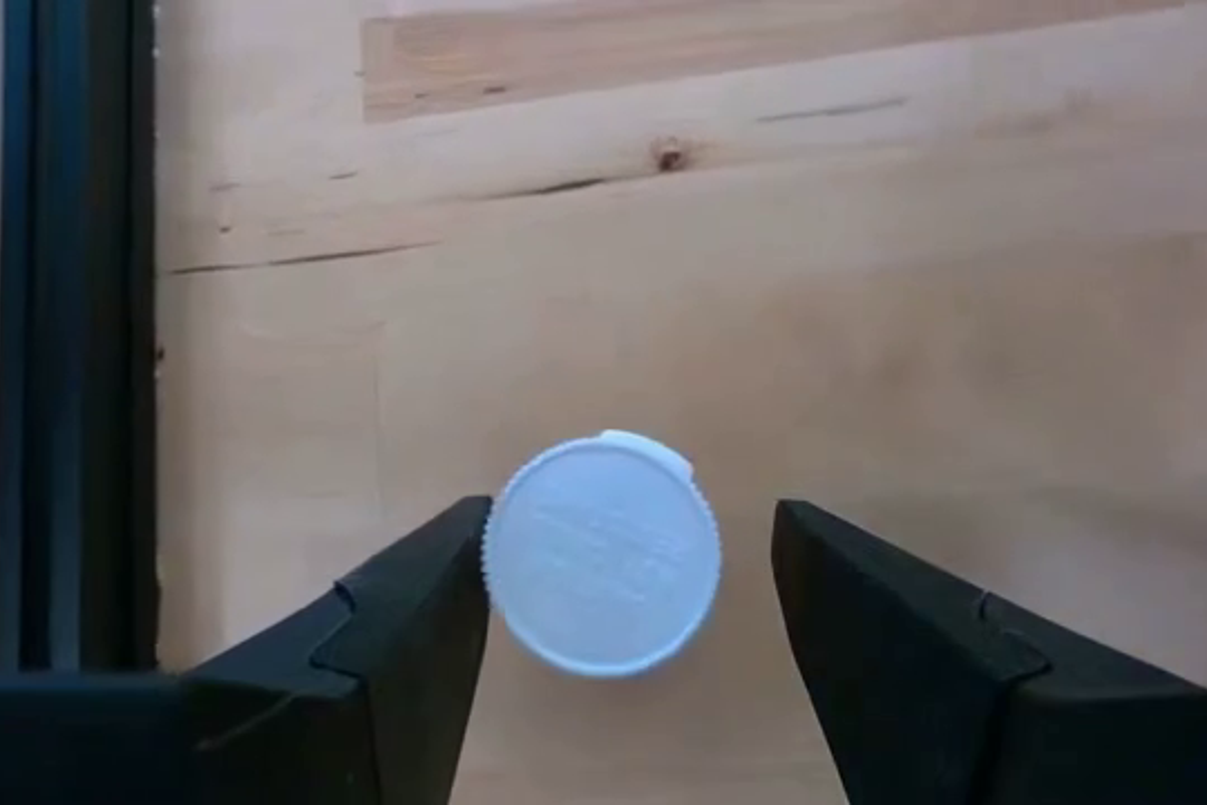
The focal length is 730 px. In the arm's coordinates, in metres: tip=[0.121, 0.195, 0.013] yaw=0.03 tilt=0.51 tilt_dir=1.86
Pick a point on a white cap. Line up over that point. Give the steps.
White cap: pixel (600, 540)
Going straight down, the gripper lands at: (648, 534)
Gap right in the picture ~ -0.004 m
Gap up in the picture ~ 0.000 m
Picture right, in the arm's axes = (cos(yaw), sin(yaw)) = (cos(0.03), sin(0.03)) = (1.000, 0.030)
Picture up, in the arm's axes = (-sin(yaw), cos(yaw)) = (-0.030, 1.000)
Move = gap right * picture right + gap up * picture up = -0.004 * (1.000, 0.030) + 0.000 * (-0.030, 1.000) = (-0.004, 0.000) m
Goal = tip + move = (0.121, 0.195) + (-0.004, 0.000) = (0.117, 0.195) m
Length of the move = sqrt((-0.004)**2 + 0.000**2) = 0.004 m
Lined up before the move (within 0.02 m)? 0.004 < 0.02, so yes
